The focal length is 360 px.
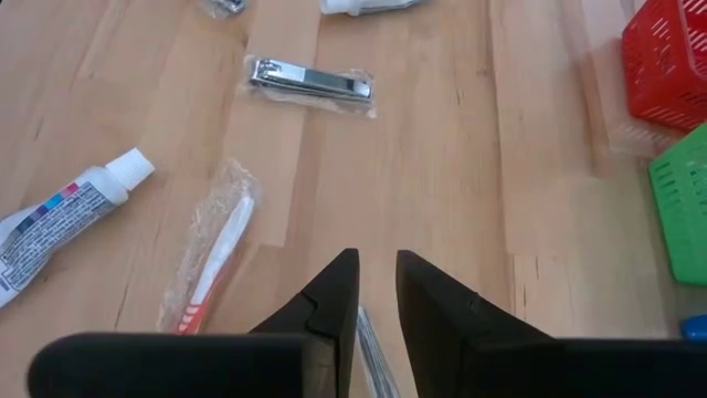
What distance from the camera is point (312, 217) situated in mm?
211

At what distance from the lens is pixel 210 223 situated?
0.199 meters

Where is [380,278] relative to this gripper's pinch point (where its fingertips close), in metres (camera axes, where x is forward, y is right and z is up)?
(0.098, 0.007, -0.025)

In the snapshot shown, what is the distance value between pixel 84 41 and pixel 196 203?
5.12 inches

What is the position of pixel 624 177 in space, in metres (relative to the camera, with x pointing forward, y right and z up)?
(0.265, 0.205, 0.018)

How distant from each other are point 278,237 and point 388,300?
0.235ft

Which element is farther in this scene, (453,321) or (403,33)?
(403,33)

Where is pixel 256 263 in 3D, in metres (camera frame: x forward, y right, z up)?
(0.197, -0.052, -0.034)

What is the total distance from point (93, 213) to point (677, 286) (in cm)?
36.0

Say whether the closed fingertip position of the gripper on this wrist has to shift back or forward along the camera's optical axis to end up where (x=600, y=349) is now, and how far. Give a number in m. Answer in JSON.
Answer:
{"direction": "back", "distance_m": 0.075}

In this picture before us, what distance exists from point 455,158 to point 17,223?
0.798 feet

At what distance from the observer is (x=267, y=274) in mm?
196

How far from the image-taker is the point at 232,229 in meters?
0.191

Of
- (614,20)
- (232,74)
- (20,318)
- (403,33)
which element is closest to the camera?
(20,318)

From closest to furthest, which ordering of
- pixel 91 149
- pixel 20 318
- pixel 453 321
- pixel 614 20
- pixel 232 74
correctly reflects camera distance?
pixel 453 321 < pixel 20 318 < pixel 91 149 < pixel 232 74 < pixel 614 20

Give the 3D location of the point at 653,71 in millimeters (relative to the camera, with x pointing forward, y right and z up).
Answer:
(269, 230, 99)

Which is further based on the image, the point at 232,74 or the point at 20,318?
the point at 232,74

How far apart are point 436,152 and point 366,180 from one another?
5.5cm

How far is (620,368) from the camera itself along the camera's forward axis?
0.034 m

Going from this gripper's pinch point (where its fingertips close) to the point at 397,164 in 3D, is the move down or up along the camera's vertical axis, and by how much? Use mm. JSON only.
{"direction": "up", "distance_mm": 43}

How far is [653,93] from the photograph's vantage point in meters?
0.267

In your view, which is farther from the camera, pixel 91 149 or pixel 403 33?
pixel 403 33

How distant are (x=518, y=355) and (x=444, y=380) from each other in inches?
1.08

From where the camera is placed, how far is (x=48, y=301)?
0.569ft

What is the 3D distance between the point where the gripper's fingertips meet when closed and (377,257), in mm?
102

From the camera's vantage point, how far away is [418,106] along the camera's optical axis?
0.251 m

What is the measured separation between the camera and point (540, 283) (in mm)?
224
